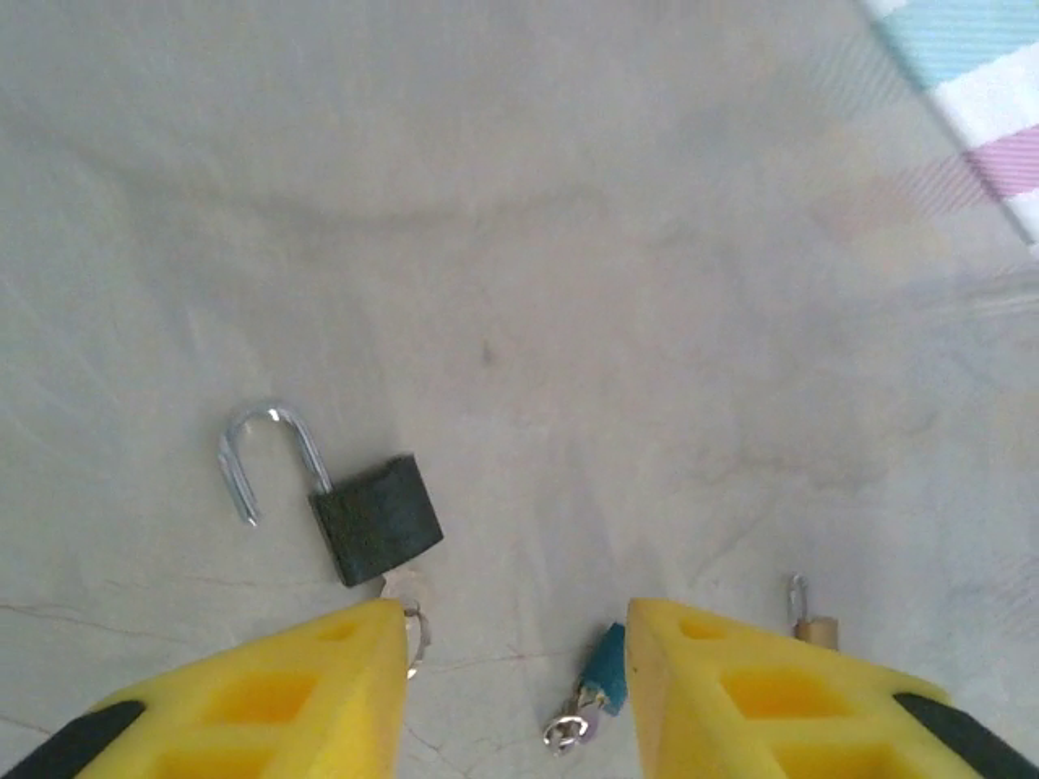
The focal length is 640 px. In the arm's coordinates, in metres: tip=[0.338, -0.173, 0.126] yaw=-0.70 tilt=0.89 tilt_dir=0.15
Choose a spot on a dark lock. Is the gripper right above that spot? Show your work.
Dark lock: at (377, 518)
Spot straight below the gripper: (273, 572)
Error right in the image ≈ 0.025 m
Error up in the image ≈ 0.014 m
Image right, in the arm's axes = (cos(yaw), sin(yaw)) = (cos(-0.70), sin(-0.70)) = (0.765, -0.644)
Image up, in the arm's axes = (-sin(yaw), cos(yaw)) = (0.644, 0.765)
Move = error right * image right + error up * image up = 0.025 * (0.765, -0.644) + 0.014 * (0.644, 0.765) = (0.028, -0.005) m
Goal = tip + move = (0.338, -0.173) + (0.028, -0.005) = (0.366, -0.178) m
Distance to move = sqrt(0.028^2 + (-0.005)^2) = 0.028 m
Lined up (within 0.02 m)? 0.028 >= 0.02, so no
